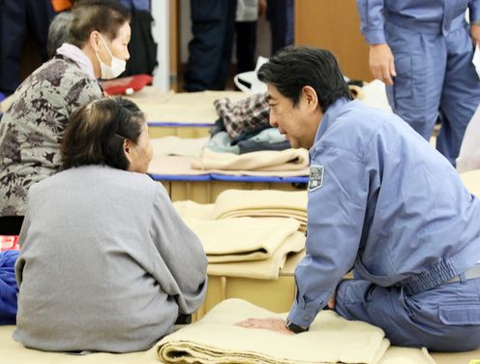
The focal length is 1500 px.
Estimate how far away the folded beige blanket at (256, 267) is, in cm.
404.5
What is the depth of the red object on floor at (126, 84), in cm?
855.2
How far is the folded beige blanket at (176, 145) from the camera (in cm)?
671.2
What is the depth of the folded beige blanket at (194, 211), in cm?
499.7
